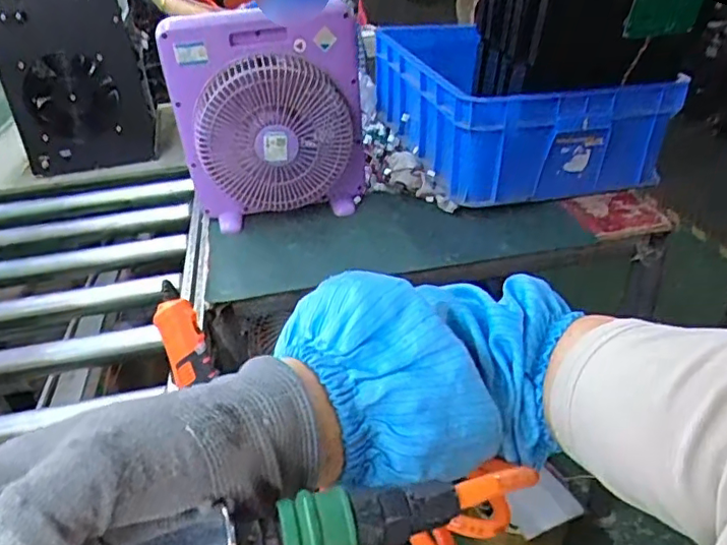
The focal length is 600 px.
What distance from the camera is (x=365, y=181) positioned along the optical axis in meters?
1.109

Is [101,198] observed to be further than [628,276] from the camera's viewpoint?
Yes

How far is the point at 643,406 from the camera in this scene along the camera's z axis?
25.2 centimetres

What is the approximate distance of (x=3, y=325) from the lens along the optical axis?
1.081m

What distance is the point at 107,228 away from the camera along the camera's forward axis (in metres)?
1.264

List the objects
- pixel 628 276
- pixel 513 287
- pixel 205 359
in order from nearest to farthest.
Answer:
pixel 513 287
pixel 205 359
pixel 628 276

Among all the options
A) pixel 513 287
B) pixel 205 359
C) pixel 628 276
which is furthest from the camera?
pixel 628 276

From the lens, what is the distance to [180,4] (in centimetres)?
148.8

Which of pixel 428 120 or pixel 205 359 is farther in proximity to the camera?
pixel 428 120

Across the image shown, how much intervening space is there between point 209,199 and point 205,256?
11.2cm

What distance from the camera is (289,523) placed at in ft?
0.642

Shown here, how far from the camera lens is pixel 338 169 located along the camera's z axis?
1.038 metres

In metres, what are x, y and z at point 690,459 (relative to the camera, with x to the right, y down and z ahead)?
(0.129, 0.074, 0.236)

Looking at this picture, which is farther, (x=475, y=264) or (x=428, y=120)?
(x=428, y=120)

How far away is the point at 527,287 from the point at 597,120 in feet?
2.536

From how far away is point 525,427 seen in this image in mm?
306

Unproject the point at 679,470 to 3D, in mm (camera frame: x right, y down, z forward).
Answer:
(126, 79, 239)

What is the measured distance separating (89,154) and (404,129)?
73.9 cm

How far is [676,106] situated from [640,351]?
946mm

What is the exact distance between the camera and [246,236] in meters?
1.051

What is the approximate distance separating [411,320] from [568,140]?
2.789 feet

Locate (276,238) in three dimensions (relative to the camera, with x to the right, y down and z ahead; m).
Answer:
(-0.149, -0.058, 1.017)

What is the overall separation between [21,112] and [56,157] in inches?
4.57
